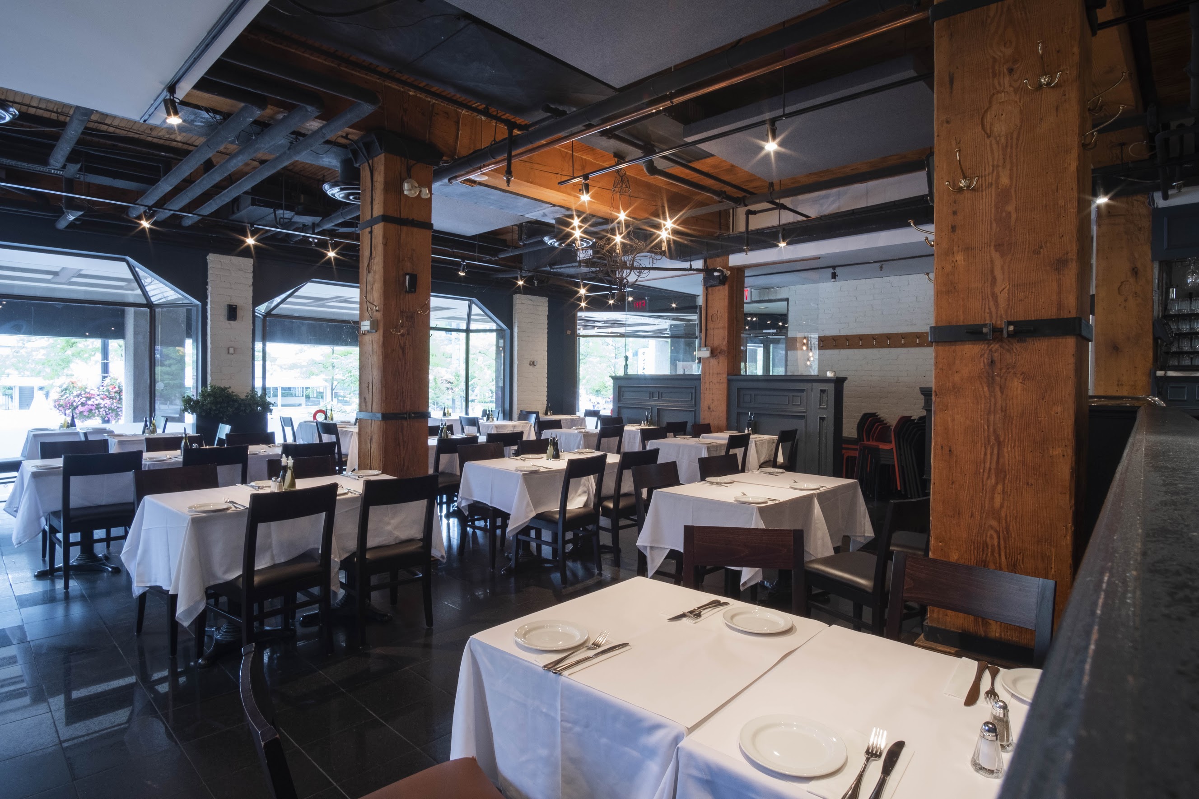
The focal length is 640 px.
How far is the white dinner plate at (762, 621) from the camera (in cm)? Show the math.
Opposite edges: (722, 612), (792, 626)
Real size across the line of sight ≈ 20.8 cm
Size in pixels = √((792 − 722)² + (626 − 612)²) = 71 px
Depth = focal length × real size / size in pixels = 640 × 20.8 / 71 = 187.5 cm
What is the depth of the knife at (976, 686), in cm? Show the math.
Opposite edges: (986, 662), (971, 705)
Real size across the line of sight ≈ 10.6 cm
Size in pixels = √((986 − 971)² + (705 − 662)²) = 46 px
Depth = focal length × real size / size in pixels = 640 × 10.6 / 46 = 147.5 cm
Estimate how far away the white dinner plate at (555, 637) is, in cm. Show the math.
Opposite edges: (514, 635), (588, 635)
Real size across the line of sight ≈ 20.5 cm
Size in pixels = 588 − 514 = 74 px
Depth = focal length × real size / size in pixels = 640 × 20.5 / 74 = 177.3 cm
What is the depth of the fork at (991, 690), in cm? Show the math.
Opposite edges: (992, 665), (990, 704)
Real size across the line of sight ≈ 8.7 cm
Size in pixels = √((992 − 990)² + (704 − 665)²) = 39 px
Depth = focal length × real size / size in pixels = 640 × 8.7 / 39 = 142.8 cm
